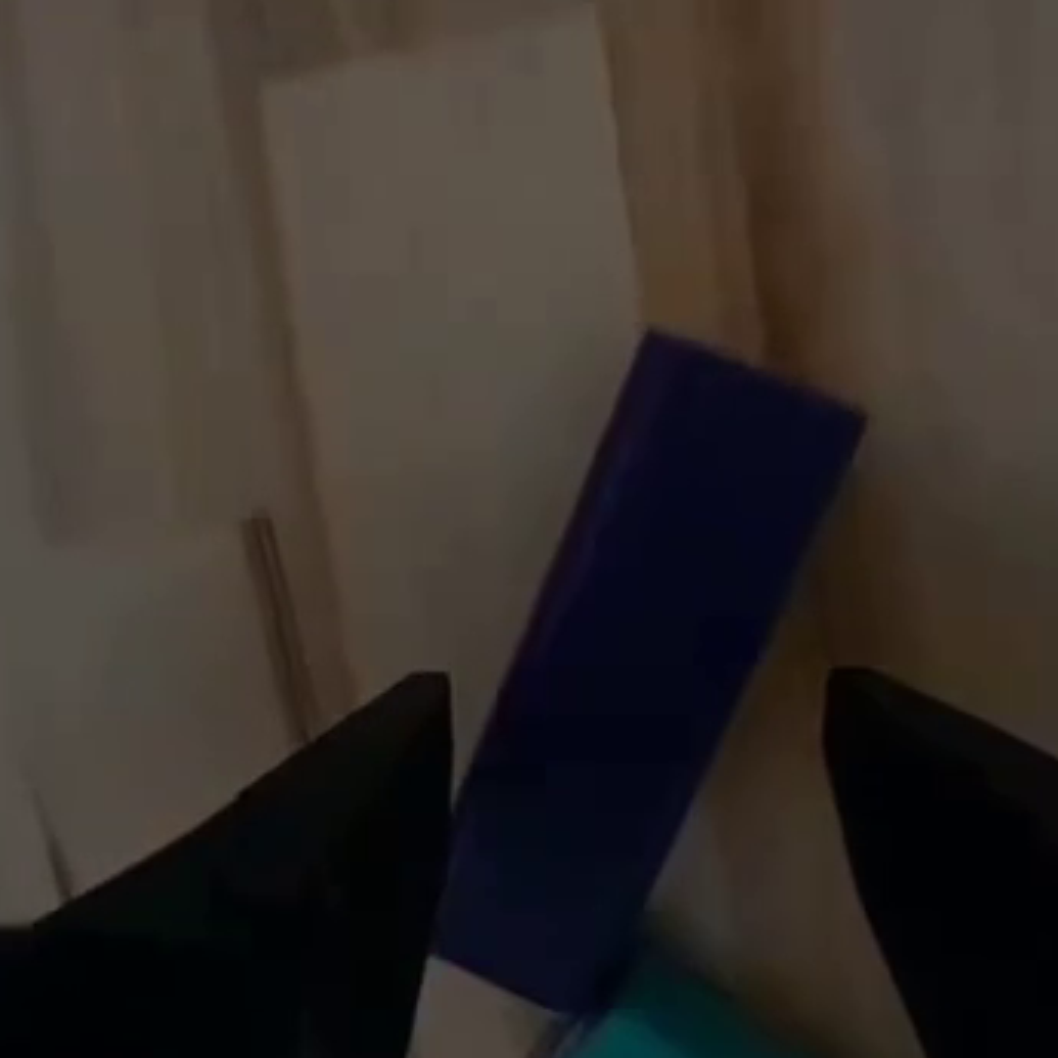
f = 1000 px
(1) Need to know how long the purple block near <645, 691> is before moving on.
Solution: Approximately 0.078 meters
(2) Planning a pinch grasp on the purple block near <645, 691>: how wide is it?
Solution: Approximately 0.025 meters
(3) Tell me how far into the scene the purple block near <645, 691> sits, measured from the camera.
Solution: Approximately 0.111 meters
